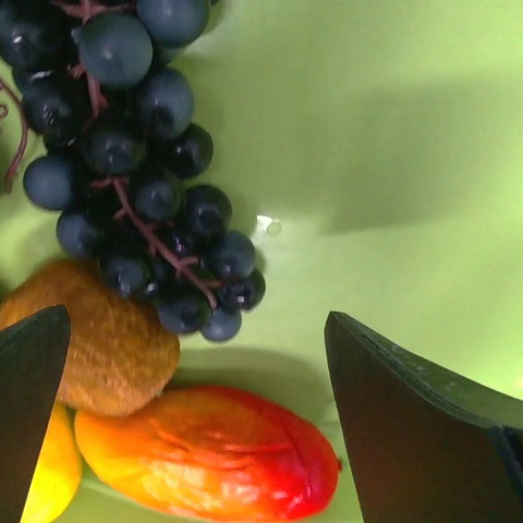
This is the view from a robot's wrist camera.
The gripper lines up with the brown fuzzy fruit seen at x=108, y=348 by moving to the left.
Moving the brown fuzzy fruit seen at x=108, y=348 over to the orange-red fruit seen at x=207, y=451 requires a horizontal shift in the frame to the right.
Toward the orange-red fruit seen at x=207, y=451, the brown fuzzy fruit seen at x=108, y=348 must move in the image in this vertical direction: down.
